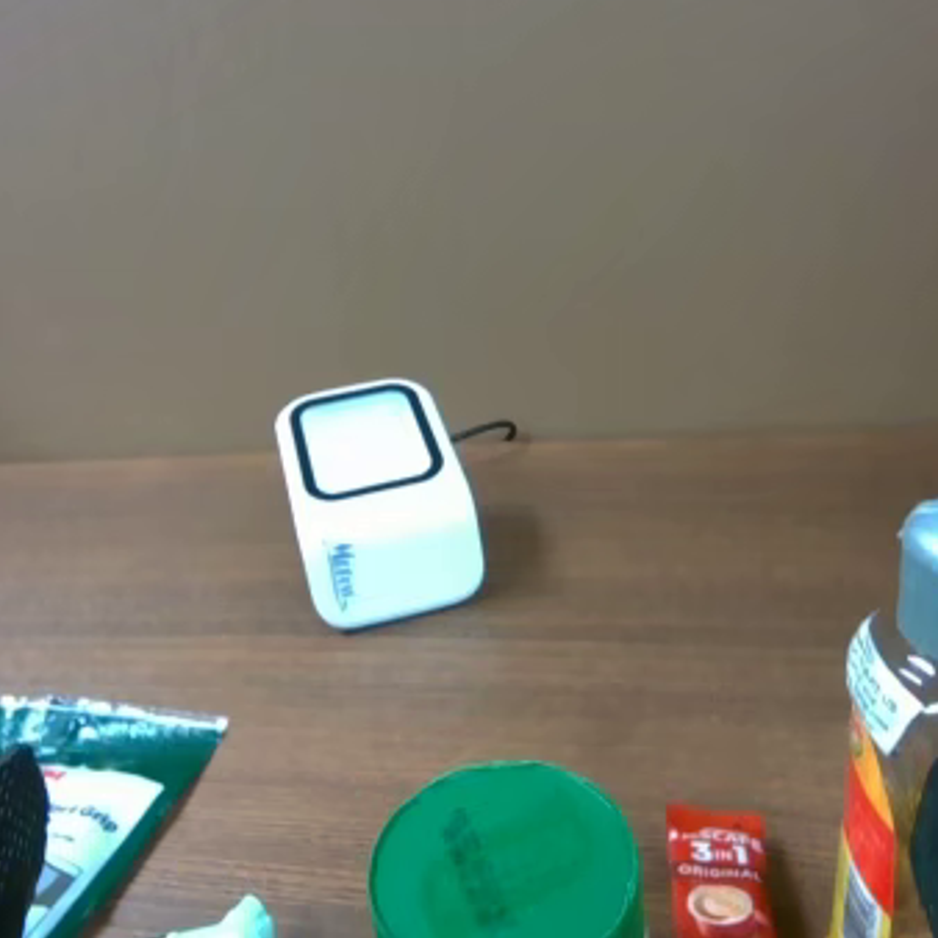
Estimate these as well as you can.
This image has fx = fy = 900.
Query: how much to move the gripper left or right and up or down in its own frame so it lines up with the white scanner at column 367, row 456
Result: Aligning the claw with the white scanner at column 367, row 456 in the gripper's own frame takes 60 mm left and 116 mm down.
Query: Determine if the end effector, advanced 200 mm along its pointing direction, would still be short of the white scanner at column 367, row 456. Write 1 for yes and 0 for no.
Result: 1
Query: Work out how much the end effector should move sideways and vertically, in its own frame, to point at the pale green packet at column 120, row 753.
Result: To center the pale green packet at column 120, row 753 on the tool axis, the gripper moves 155 mm left and 198 mm down.
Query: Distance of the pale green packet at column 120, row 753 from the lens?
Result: The pale green packet at column 120, row 753 appears at a camera distance of 383 mm.
